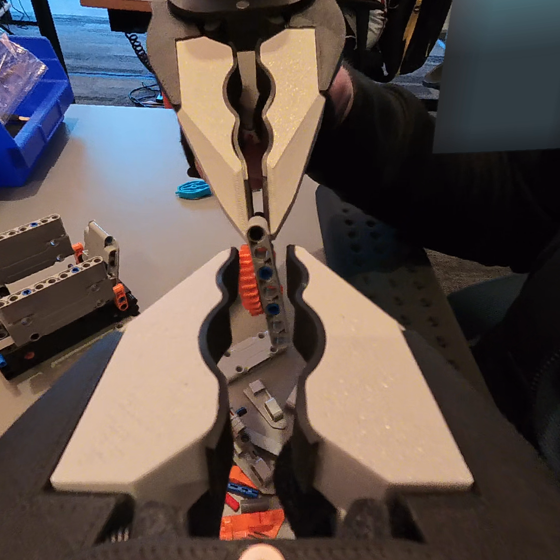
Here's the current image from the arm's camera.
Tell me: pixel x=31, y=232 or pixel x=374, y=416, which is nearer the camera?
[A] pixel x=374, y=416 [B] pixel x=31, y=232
[A]
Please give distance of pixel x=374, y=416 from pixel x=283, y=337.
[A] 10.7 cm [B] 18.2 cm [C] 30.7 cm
[A]
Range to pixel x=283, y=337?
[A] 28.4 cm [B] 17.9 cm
[B]
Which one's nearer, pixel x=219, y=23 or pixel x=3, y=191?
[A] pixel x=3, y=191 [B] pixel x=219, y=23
[B]
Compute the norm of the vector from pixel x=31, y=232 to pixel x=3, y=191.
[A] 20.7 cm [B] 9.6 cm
[A]
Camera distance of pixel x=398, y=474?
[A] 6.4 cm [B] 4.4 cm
[A]
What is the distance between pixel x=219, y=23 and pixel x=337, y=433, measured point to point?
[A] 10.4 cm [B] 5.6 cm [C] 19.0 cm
[C]
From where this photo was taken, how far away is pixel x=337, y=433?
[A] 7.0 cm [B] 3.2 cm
[A]
